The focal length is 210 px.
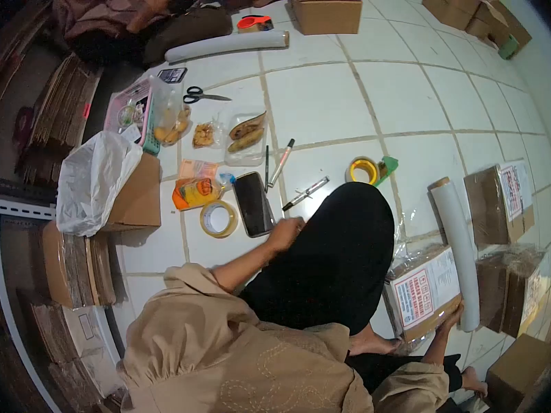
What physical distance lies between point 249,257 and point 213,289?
0.112m

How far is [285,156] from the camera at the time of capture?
0.566 m

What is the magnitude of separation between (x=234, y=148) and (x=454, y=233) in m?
0.670

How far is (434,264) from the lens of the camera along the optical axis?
0.399m

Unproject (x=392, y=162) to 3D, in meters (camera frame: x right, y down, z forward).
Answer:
(0.296, -0.112, 0.473)

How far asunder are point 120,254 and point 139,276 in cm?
12.4

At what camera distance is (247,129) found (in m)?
0.561

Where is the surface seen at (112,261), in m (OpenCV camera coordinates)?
(-0.633, 0.215, 0.624)

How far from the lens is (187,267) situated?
13.37 inches

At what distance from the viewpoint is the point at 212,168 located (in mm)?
593

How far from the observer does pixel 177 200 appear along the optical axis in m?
0.575

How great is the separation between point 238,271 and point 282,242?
106 millimetres

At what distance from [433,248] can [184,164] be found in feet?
2.521

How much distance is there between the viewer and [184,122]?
2.001ft

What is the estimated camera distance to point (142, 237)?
24.14 inches

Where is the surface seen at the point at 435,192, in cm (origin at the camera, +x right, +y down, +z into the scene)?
(44.7, -3.7, 47.0)

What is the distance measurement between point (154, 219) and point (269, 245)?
0.378 m

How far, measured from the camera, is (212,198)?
0.552 meters
